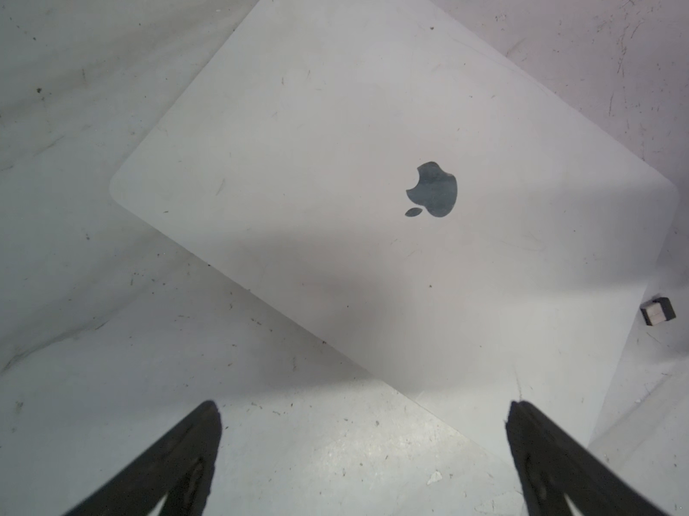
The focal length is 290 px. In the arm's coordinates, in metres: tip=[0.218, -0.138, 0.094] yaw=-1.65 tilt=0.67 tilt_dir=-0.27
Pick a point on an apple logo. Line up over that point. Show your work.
Apple logo: pixel (432, 194)
Going straight down, the gripper lands at: (349, 372)
Gap right in the image ≈ 0.048 m
Gap up in the image ≈ 0.099 m
Image right, in the arm's axes = (cos(yaw), sin(yaw)) = (cos(-1.65), sin(-1.65)) = (-0.079, -0.997)
Image up, in the arm's axes = (-sin(yaw), cos(yaw)) = (0.997, -0.079)
Move = gap right × image right + gap up × image up = 0.048 × (-0.079, -0.997) + 0.099 × (0.997, -0.079) = (0.095, -0.056) m
Goal = tip + move = (0.218, -0.138) + (0.095, -0.056) = (0.313, -0.194) m
Length of the move = √(0.095² + (-0.056)²) = 0.110 m
Already lined up (within 0.02 m)? 0.110 ≥ 0.02, so no
